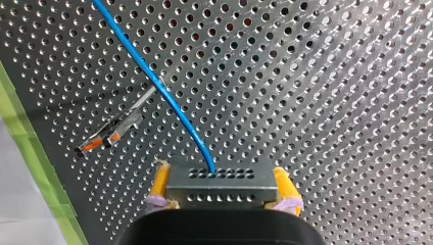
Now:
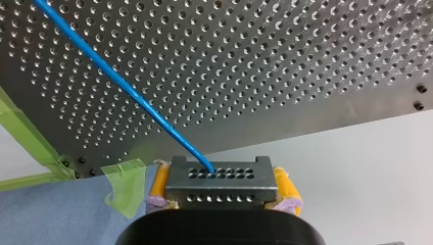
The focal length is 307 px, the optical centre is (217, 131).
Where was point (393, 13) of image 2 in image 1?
[400, 208]
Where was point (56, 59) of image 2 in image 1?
[128, 215]
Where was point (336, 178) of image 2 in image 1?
out of view
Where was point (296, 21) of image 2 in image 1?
[318, 206]
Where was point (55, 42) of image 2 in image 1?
[130, 204]
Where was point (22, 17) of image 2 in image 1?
[111, 187]
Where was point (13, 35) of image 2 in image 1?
[101, 197]
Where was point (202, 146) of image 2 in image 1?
out of view
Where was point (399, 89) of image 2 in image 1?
out of view
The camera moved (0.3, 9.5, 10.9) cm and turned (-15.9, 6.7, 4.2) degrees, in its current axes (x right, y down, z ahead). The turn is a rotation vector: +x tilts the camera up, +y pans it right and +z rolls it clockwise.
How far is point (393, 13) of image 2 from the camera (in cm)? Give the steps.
In image 1: (400, 208)
Lens distortion: small
With the camera's turn undone = (400, 208) rotated by (15.9, -6.7, -4.2) degrees = (352, 108)
Parallax in y = 108 − 13 = 95 px
Pixels from centre = 108 − 131 = -23 px
Depth = (focal length × move down − pixels from centre × move ahead) / parallax = (307 × 9.5 − (-23) × 10.9) / 95 = (2916.5 − (-250.7)) / 95 = 3167.2 / 95 = 33.3 cm
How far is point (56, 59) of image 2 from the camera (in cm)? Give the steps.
In image 1: (128, 215)
Lens distortion: small
With the camera's turn undone = (128, 215) rotated by (15.9, -6.7, -4.2) degrees = (95, 137)
Parallax in y = 137 − 59 = 78 px
Pixels from centre = 137 − 131 = 6 px
Depth = (focal length × move down − pixels from centre × move ahead) / parallax = (307 × 9.5 − 6 × 10.9) / 78 = (2916.5 − 65.4) / 78 = 2851.1 / 78 = 36.6 cm
